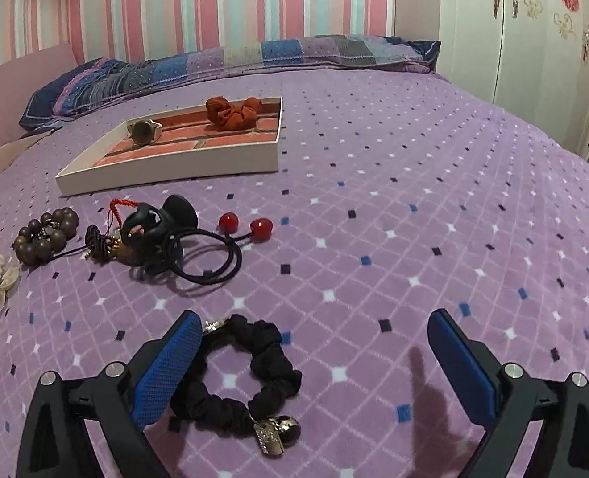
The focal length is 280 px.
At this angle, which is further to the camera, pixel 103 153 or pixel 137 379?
pixel 103 153

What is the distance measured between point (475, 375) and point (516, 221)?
21.2cm

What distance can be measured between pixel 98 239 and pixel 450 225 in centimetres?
28.5

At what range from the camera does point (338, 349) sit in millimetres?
130

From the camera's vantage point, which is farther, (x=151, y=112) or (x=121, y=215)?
(x=151, y=112)

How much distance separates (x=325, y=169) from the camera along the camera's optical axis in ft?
0.944

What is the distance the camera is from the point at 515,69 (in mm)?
912

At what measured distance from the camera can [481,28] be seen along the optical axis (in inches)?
31.93

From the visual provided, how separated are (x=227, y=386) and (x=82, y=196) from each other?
1.115 ft

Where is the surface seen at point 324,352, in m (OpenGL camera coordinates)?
(0.015, -0.057, -0.130)

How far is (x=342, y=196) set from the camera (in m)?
0.239

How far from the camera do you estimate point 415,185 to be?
24.6 centimetres

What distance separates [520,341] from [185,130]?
53.0cm

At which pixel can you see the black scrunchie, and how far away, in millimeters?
(246, 379), 121 millimeters

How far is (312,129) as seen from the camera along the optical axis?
0.391m

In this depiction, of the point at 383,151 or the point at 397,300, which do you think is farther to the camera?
the point at 383,151

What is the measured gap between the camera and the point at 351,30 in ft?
4.433

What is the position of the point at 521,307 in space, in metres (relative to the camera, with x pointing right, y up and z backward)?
(0.145, -0.045, -0.129)
